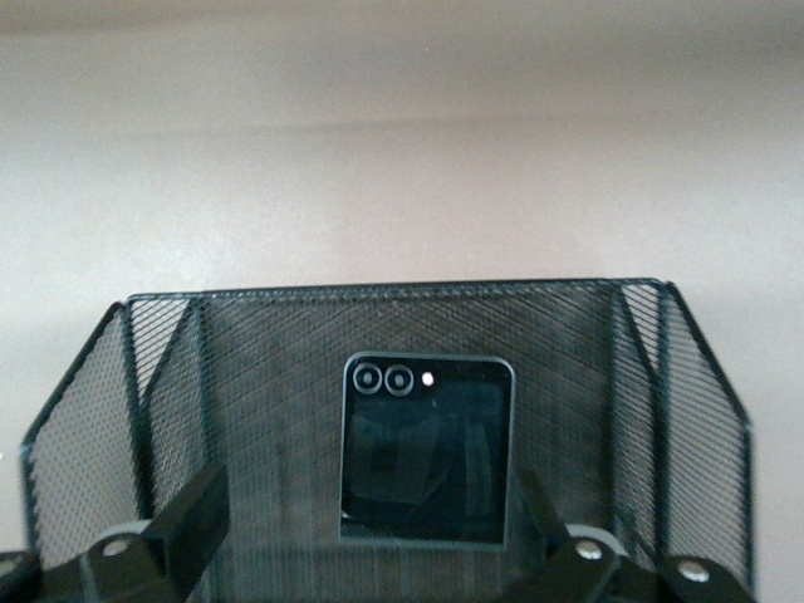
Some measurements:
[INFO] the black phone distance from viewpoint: 204 mm.
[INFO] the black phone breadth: 71 mm.
